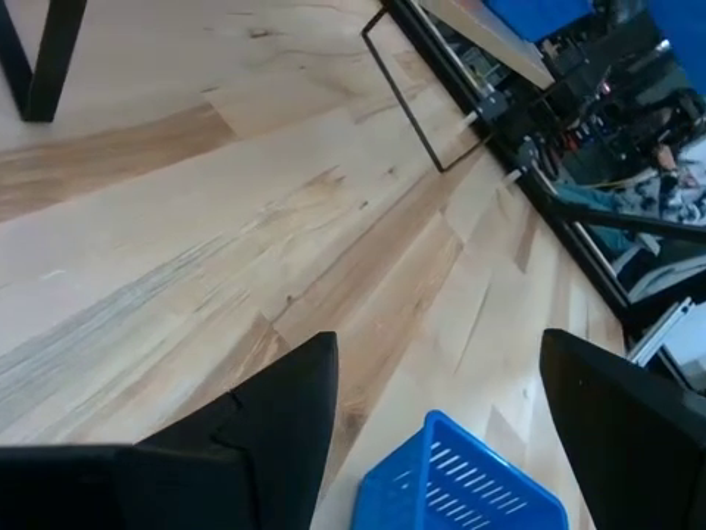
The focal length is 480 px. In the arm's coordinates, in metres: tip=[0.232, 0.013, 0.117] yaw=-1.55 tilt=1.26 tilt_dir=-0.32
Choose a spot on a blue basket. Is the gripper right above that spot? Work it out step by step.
Blue basket: at (441, 485)
Where the gripper would land: (162, 495)
Error right in the image ≈ 0.133 m
Error up in the image ≈ 0.031 m
Image right, in the arm's axes = (cos(yaw), sin(yaw)) = (cos(-1.55), sin(-1.55)) = (0.021, -1.000)
Image up, in the arm's axes = (-sin(yaw), cos(yaw)) = (1.000, 0.021)
Move = error right × image right + error up × image up = 0.133 × (0.021, -1.000) + 0.031 × (1.000, 0.021) = (0.034, -0.132) m
Target = tip + move = (0.232, 0.013) + (0.034, -0.132) = (0.266, -0.119) m
Length of the move = √(0.034² + (-0.132)²) = 0.136 m
Lined up (within 0.02 m)? 0.136 ≥ 0.02, so no
